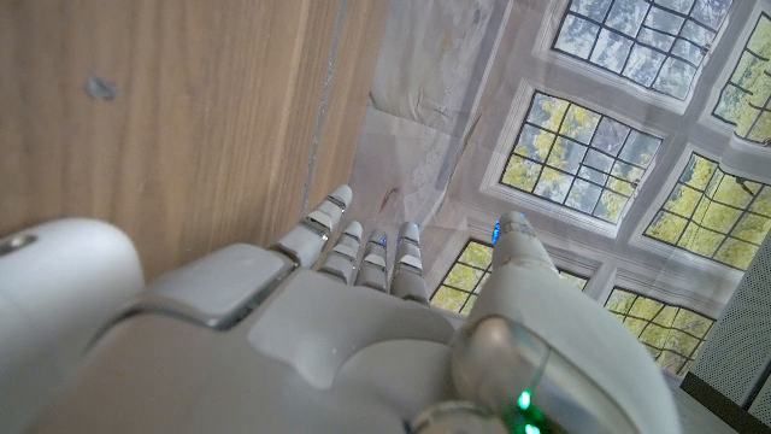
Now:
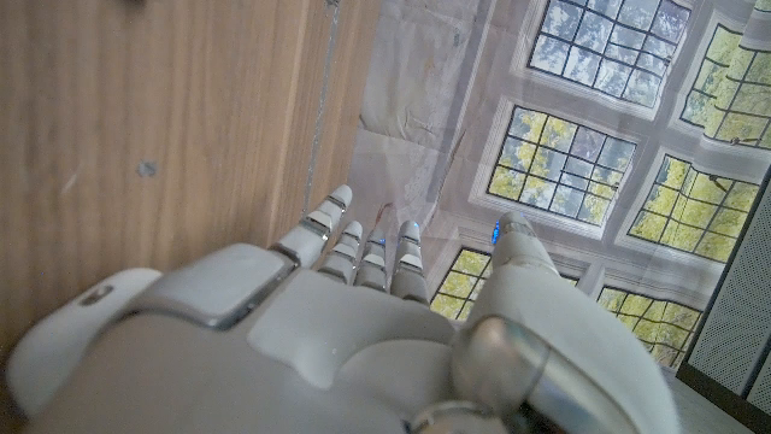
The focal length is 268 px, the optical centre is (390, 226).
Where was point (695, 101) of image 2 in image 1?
[730, 96]
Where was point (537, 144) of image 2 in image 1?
[557, 133]
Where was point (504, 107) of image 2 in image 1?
[523, 92]
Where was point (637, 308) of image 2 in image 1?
[647, 311]
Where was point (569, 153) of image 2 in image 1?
[589, 145]
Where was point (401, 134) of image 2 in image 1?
[413, 115]
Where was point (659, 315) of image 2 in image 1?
[670, 320]
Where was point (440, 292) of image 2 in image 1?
[444, 284]
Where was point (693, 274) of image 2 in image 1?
[709, 280]
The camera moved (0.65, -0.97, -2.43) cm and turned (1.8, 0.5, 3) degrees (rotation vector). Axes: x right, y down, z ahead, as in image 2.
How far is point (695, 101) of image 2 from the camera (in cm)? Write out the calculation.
Match in image 1: (730, 96)
Lens distortion: small, but non-square pixels can throw off triangulation
Depth by eye ≈ 53.3 cm
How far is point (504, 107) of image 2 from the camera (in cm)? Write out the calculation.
Match in image 1: (523, 92)
Lens distortion: small, but non-square pixels can throw off triangulation
Depth by eye ≈ 52.0 cm
